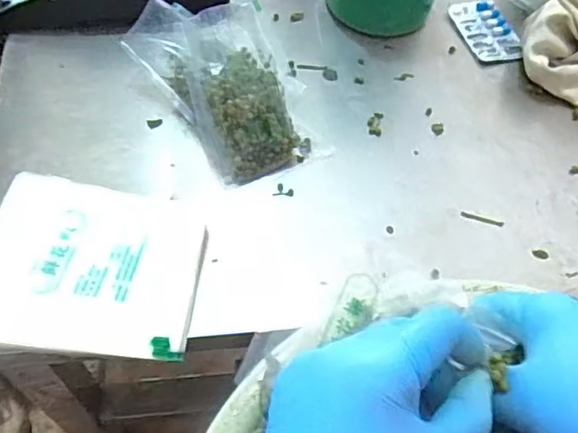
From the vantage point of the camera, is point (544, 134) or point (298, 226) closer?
point (298, 226)

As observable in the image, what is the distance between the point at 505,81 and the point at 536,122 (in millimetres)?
51

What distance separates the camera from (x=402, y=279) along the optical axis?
0.41 m

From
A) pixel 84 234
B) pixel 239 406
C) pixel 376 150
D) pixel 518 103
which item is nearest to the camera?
pixel 239 406

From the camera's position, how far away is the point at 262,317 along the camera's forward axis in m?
0.39

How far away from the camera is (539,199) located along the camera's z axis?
1.515 feet

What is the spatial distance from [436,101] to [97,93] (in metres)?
0.30

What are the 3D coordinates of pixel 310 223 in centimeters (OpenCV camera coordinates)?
(1.6, 0.6, 43.4)

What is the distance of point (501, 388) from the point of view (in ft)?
0.91

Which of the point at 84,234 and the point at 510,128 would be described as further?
the point at 510,128

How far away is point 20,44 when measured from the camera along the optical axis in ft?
1.68

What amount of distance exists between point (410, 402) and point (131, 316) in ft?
0.65

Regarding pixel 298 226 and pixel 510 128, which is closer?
pixel 298 226

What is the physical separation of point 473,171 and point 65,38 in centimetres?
38.2

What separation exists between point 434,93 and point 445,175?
0.319 feet

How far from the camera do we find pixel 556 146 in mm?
504

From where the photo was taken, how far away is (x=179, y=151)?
1.530ft

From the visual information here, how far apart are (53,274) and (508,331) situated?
281 mm

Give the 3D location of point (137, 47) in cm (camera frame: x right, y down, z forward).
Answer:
(-12.4, -13.8, 47.3)

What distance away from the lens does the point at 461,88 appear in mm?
534

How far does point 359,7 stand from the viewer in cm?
54.9

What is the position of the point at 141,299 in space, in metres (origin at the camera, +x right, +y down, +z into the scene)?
(-0.095, 0.054, 0.372)

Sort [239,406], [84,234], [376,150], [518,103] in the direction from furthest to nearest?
[518,103], [376,150], [84,234], [239,406]
